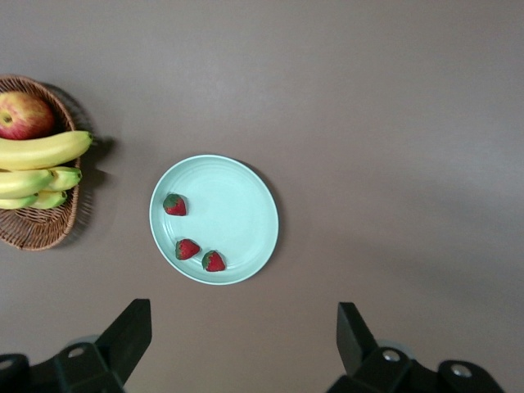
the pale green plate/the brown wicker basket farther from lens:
brown wicker basket
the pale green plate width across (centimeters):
19.9
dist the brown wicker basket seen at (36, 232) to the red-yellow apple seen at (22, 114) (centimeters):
21.2
